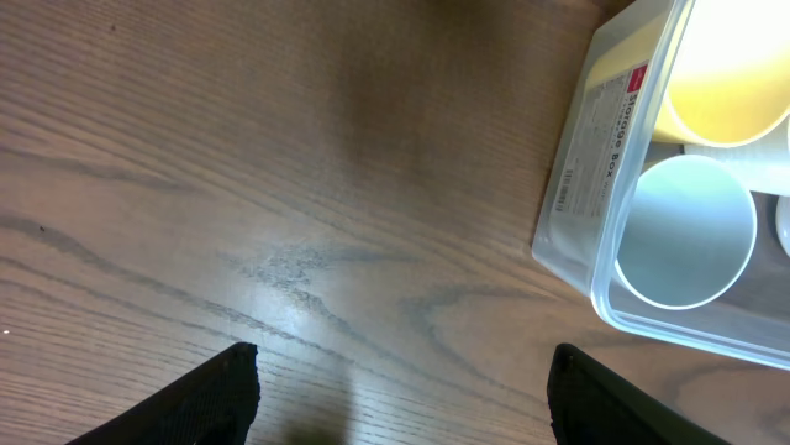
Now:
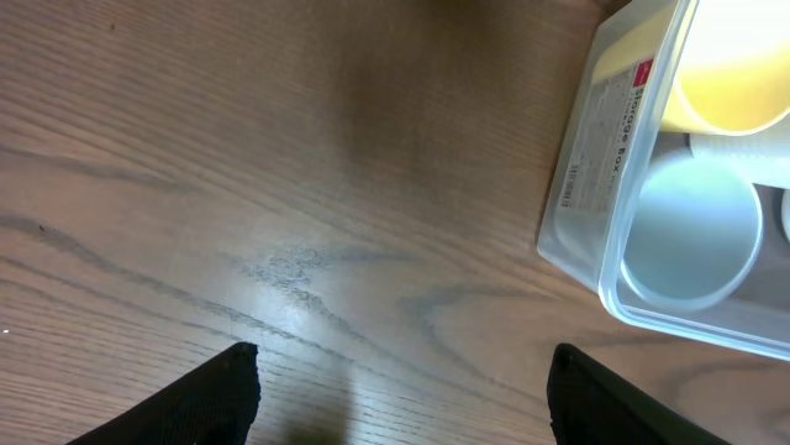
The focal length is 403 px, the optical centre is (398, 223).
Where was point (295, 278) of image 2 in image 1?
[295, 279]
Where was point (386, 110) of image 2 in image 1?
[386, 111]
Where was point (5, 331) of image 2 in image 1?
[5, 332]
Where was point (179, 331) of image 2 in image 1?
[179, 332]
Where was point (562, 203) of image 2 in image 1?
[556, 207]
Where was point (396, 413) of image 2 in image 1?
[396, 413]
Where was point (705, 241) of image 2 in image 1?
[702, 242]
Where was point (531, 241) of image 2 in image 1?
[528, 243]
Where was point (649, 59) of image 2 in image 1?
[643, 65]
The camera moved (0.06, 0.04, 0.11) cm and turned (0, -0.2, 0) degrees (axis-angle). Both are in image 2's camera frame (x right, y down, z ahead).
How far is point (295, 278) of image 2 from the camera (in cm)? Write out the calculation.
Match in image 1: (295, 279)
Lens distortion: small
With the camera's turn undone = (295, 279) rotated by (0, 0.2, 0) degrees = (296, 279)
Parallax in x = 296 - 295 = 1 px, too small to triangulate
Depth ~ 26.4 cm
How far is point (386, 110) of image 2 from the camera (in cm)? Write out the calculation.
Match in image 1: (386, 111)
Lens distortion: small
With the camera's turn undone = (386, 111) rotated by (0, 0.2, 0) degrees = (387, 111)
Parallax in x = 387 - 386 = 1 px, too small to triangulate
Depth ~ 25.6 cm
